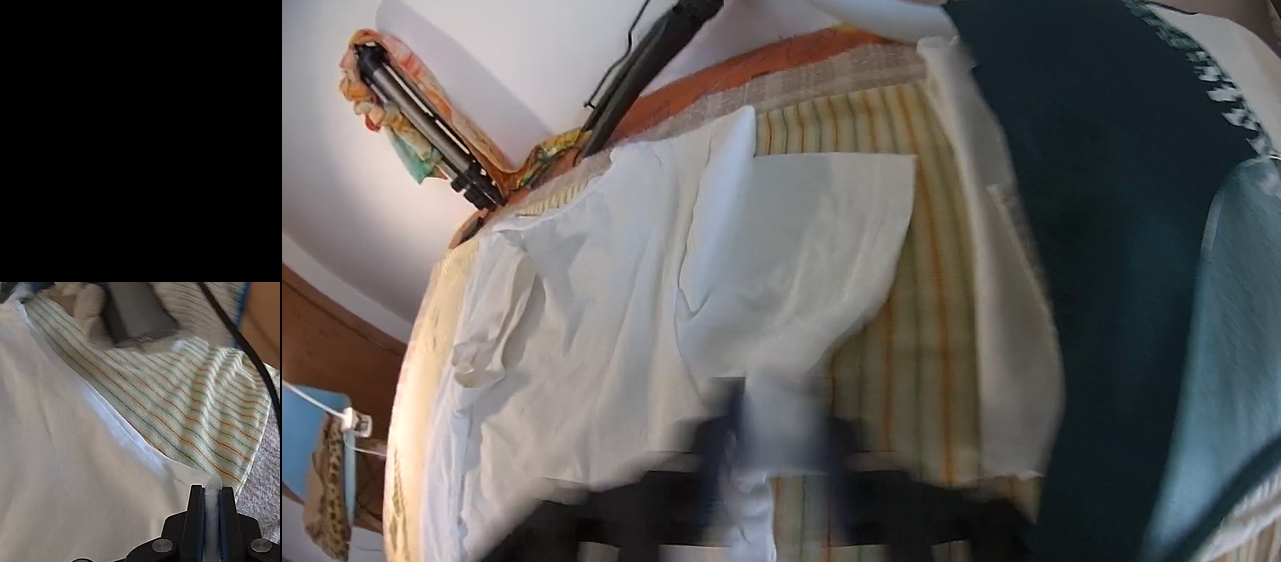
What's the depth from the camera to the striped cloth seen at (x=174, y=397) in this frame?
20.6 cm
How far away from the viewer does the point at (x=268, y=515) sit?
15.1 cm
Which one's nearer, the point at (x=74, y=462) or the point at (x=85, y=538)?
The point at (x=85, y=538)
